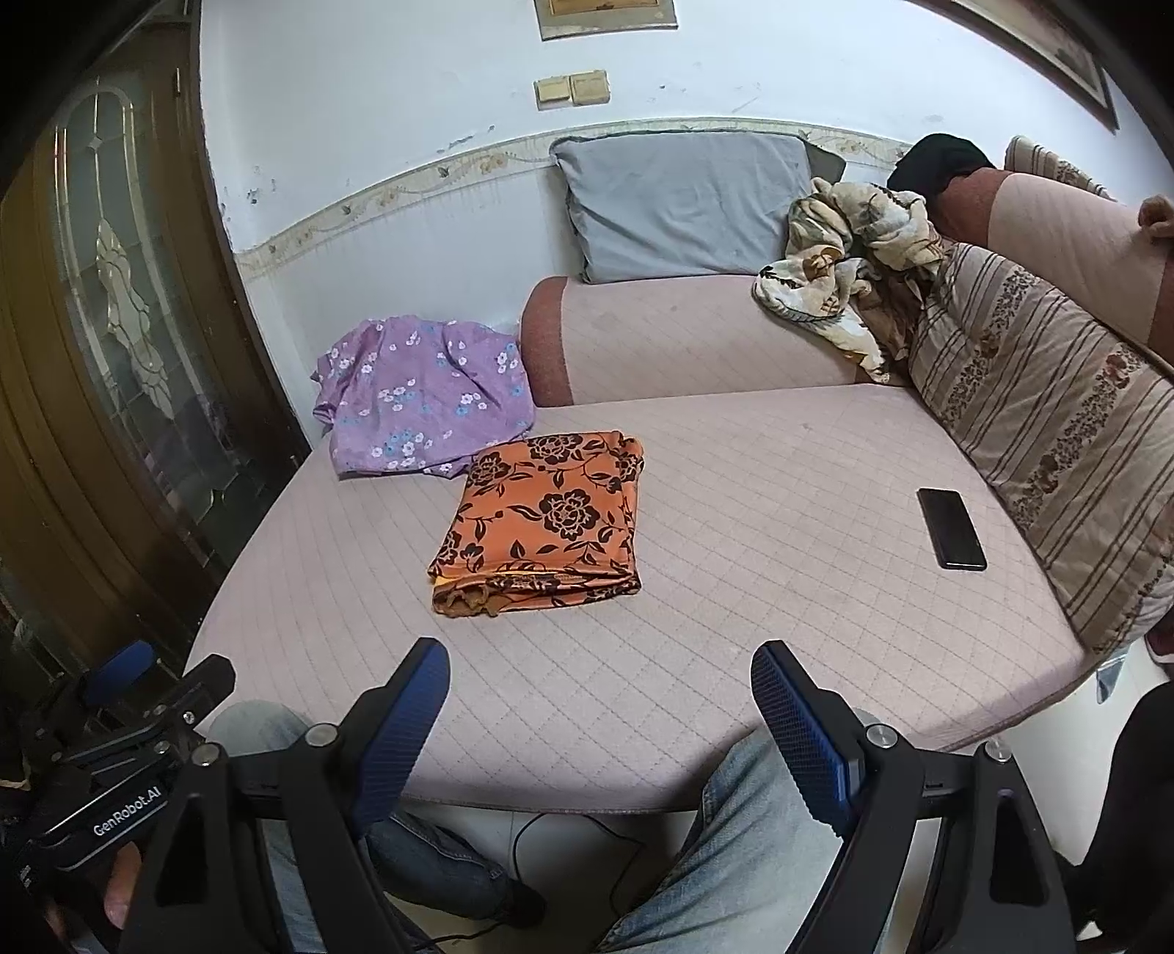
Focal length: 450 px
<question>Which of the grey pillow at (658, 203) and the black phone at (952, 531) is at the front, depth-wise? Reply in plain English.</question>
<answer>Of the two, the grey pillow at (658, 203) and the black phone at (952, 531), the one nearest the camera is the black phone.</answer>
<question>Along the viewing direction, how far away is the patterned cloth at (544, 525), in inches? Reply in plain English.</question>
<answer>The z-distance from the camera to the patterned cloth at (544, 525) is 20.9 in.</answer>
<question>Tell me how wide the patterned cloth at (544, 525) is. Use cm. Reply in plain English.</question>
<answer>In reality, the patterned cloth at (544, 525) is 22.7 cm wide.</answer>
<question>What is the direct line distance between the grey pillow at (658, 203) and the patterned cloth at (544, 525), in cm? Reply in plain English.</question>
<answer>The direct distance between the grey pillow at (658, 203) and the patterned cloth at (544, 525) works out to 73.1 cm.</answer>
